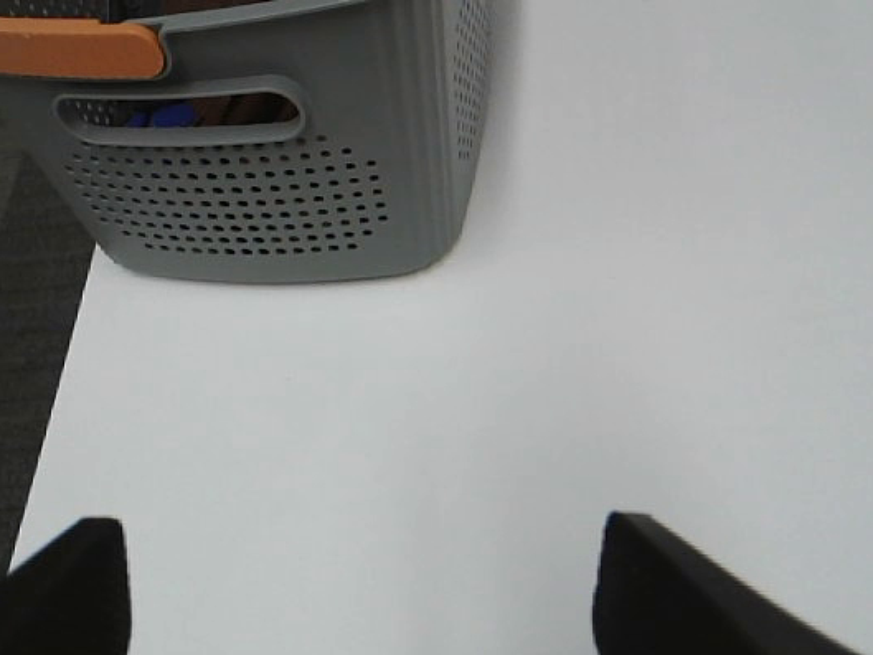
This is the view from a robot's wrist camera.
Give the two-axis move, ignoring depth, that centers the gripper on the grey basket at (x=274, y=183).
0.041 m left; 0.007 m up

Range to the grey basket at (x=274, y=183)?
0.425 m

